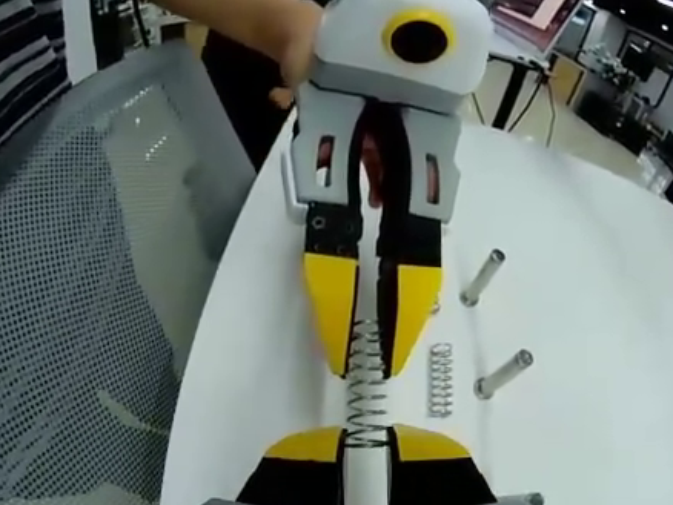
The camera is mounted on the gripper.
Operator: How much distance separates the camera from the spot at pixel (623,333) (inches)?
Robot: Roughly 9.5 in.
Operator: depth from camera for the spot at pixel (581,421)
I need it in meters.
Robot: Its depth is about 0.181 m.
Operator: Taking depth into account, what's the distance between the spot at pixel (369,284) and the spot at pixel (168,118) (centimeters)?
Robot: approx 22.3 cm
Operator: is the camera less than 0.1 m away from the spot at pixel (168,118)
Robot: No
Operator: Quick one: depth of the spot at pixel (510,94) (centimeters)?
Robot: I'd estimate 66.9 cm.
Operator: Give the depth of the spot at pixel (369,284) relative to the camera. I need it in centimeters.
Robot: Approximately 25.7 cm.
